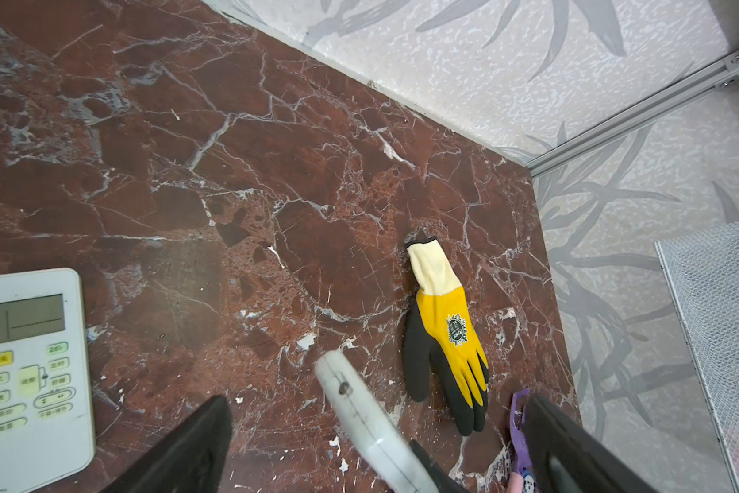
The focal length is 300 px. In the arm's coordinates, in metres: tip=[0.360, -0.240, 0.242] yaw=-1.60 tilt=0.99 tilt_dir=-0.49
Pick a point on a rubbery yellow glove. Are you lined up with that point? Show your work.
Rubbery yellow glove: pixel (451, 342)
Where the gripper would land if it went straight down: (228, 386)
Gap right in the image ≈ 0.259 m
Gap up in the image ≈ 0.046 m
Image right, in the arm's axes = (cos(yaw), sin(yaw)) = (cos(-1.60), sin(-1.60)) = (-0.029, -1.000)
Image up, in the arm's axes = (-sin(yaw), cos(yaw)) = (1.000, -0.029)
Move = gap right · image right + gap up · image up = 0.259 · (-0.029, -1.000) + 0.046 · (1.000, -0.029) = (0.038, -0.260) m
New position = tip + move = (0.360, -0.240) + (0.038, -0.260) = (0.398, -0.500) m
Length of the move = √(0.038² + (-0.260)²) = 0.263 m
Lined up (within 0.02 m)? 0.263 ≥ 0.02, so no
